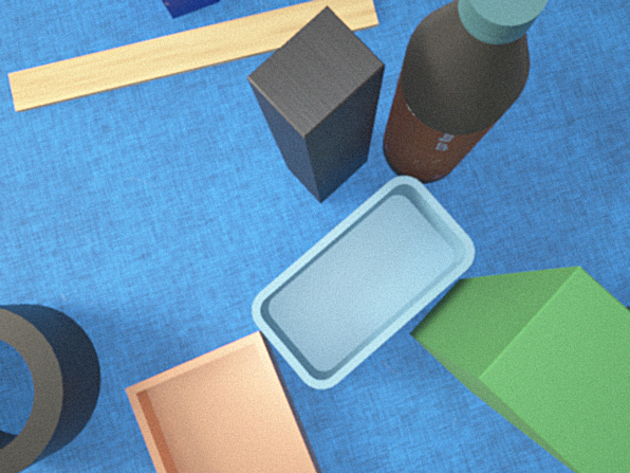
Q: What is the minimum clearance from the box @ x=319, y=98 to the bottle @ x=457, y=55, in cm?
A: 1.3
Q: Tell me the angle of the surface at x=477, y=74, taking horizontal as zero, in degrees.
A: 66
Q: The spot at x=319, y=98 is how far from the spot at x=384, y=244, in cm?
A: 16.2
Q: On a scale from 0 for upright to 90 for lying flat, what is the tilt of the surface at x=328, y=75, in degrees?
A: 90
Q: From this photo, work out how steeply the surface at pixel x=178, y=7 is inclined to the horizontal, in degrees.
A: 90
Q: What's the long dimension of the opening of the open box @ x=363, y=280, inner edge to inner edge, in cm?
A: 13.1
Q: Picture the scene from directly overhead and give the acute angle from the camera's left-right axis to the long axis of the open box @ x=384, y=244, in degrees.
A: 41
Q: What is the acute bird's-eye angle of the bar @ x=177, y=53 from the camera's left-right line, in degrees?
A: 13
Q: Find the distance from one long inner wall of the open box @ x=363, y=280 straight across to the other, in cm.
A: 6.6
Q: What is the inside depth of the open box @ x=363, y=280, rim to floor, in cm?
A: 3.6
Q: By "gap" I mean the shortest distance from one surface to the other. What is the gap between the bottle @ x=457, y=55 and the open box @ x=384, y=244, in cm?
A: 0.7
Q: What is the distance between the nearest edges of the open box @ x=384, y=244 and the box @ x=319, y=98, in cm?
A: 2.5
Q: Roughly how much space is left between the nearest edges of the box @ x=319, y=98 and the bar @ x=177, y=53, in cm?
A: 6.8
